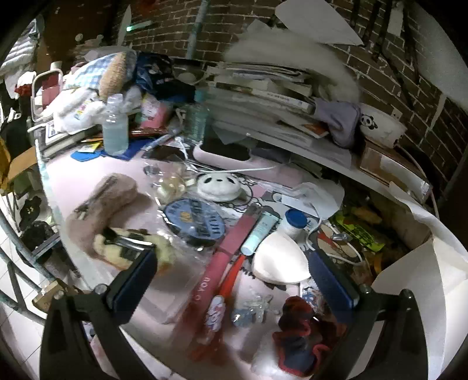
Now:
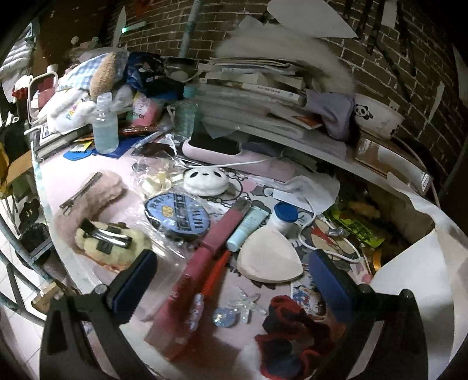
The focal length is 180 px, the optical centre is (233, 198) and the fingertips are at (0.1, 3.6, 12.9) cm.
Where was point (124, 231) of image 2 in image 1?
[147, 238]
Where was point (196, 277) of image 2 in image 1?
[214, 281]
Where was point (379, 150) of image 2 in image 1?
[382, 159]
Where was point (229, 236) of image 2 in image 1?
[244, 241]
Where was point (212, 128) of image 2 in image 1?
[223, 133]
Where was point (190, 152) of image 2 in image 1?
[201, 157]
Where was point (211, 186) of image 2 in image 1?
[225, 192]
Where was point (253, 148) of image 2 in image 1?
[262, 154]
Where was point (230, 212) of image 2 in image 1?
[243, 217]
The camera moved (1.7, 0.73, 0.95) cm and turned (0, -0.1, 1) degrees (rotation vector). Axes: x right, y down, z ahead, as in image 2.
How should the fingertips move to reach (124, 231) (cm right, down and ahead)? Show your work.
Match in image 1: (147, 238)
Lens distortion: too large to triangulate
Depth ≈ 11.8 cm
Right of the camera ≈ -8.4 cm
Down from the camera ≈ 2.6 cm
From the fingertips = (right, down, depth) − fingertips = (-8.4, 2.6, 11.8) − (0.1, 3.6, 12.9) = (-8.5, -1.0, -1.1) cm
Between the fingers? no
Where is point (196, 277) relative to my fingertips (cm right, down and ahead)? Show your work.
Match in image 1: (214, 281)
Lens distortion: too large to triangulate
Depth ≈ 13.8 cm
Right of the camera ≈ -3.2 cm
Down from the camera ≈ 6.7 cm
From the fingertips = (right, down, depth) − fingertips = (-3.2, 6.7, 13.8) − (0.1, 3.6, 12.9) = (-3.3, 3.1, 0.9) cm
Between the fingers? no
